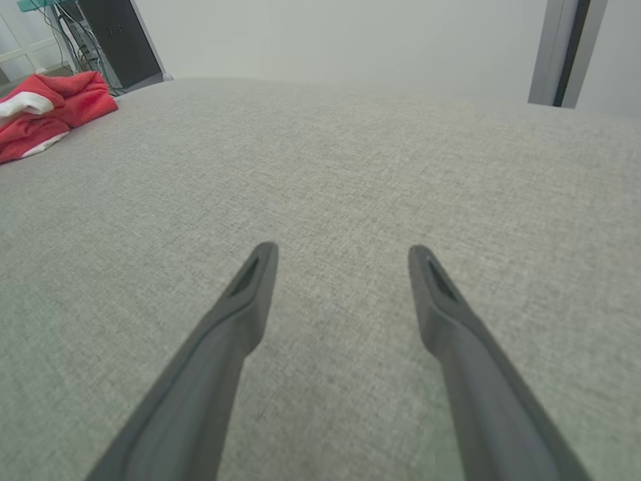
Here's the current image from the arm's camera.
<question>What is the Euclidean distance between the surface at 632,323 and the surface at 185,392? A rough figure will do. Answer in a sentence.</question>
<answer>As the crow flies, the surface at 632,323 to the surface at 185,392 is 122 mm.</answer>
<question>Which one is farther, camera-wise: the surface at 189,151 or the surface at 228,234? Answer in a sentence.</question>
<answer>Of the surface at 189,151 and the surface at 228,234, the one sitting further away is the surface at 189,151.</answer>
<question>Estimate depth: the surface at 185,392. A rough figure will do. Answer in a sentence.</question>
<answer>The surface at 185,392 lies at roughly 64 mm from the camera.</answer>
